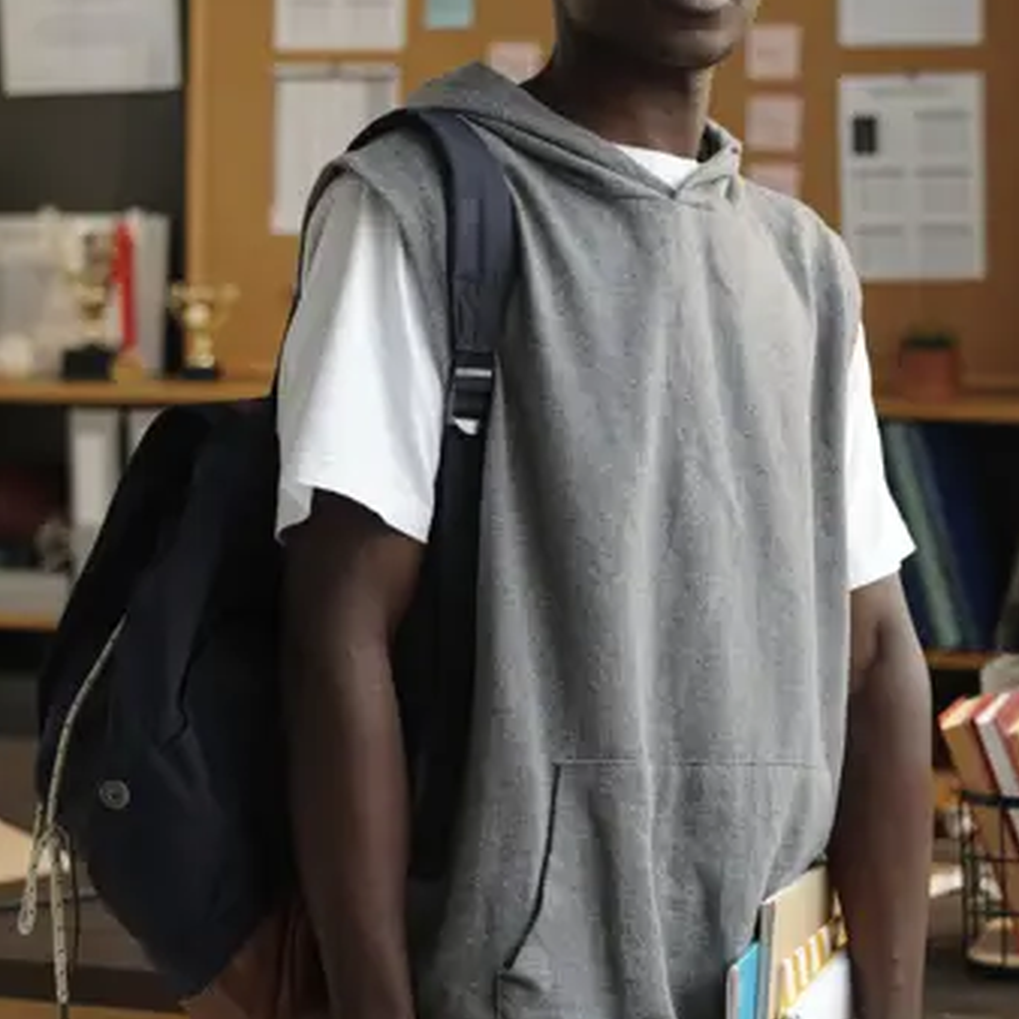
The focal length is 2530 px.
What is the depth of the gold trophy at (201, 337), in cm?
440.6
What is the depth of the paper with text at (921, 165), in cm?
424.6
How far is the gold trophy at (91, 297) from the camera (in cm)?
444.9
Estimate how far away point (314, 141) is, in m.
4.484
